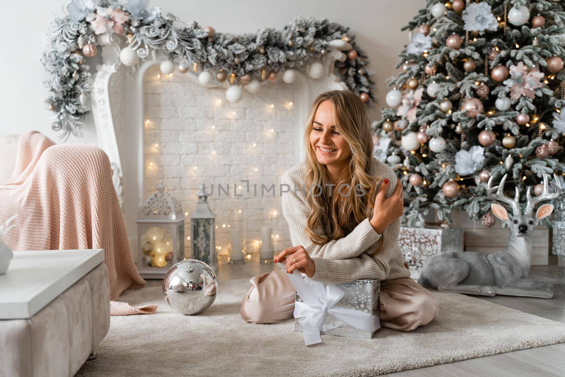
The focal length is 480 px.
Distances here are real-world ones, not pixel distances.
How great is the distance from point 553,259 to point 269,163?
7.27ft

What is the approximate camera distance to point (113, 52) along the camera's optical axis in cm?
318

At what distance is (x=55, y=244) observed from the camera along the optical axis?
227 cm

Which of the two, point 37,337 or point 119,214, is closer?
point 37,337

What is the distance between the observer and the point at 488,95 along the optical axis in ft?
9.95

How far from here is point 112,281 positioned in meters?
2.35

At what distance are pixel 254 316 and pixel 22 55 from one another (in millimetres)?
2388

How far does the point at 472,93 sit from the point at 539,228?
1.17 metres

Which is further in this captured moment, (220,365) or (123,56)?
(123,56)

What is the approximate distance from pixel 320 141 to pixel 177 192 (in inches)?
76.5

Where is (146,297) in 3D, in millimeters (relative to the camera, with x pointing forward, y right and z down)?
(2381, -675, 543)

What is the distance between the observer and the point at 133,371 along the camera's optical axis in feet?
4.69

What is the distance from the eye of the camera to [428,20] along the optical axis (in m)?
3.21

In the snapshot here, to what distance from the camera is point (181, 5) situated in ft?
11.1

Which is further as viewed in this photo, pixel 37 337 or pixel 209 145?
pixel 209 145

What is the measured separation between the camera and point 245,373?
55.6 inches

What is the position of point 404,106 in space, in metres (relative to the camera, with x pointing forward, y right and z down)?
(3.18, 0.81, -0.55)

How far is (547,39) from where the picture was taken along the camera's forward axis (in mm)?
2871

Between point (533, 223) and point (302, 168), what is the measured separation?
136 cm

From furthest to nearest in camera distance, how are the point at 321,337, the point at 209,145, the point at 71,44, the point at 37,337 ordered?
the point at 209,145 > the point at 71,44 > the point at 321,337 > the point at 37,337

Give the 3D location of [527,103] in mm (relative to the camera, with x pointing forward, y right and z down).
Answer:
(2799, 1429, -497)

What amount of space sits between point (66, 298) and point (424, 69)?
104 inches

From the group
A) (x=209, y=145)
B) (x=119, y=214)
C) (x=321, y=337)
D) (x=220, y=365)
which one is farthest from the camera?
(x=209, y=145)
